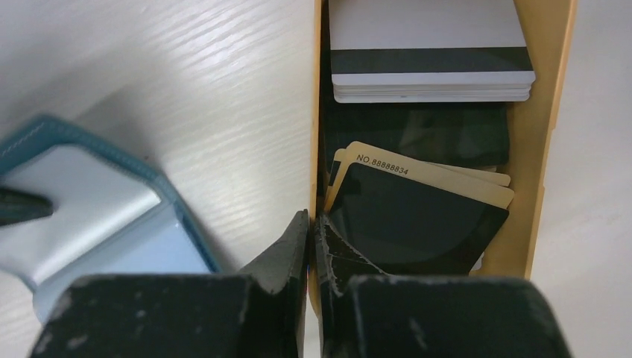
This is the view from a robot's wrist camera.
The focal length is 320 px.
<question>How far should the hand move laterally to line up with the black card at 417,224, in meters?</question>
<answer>0.05 meters to the right</answer>
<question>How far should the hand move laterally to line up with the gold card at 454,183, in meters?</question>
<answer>0.07 meters to the right</answer>
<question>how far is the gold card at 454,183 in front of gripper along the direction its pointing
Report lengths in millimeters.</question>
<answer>16 millimeters</answer>
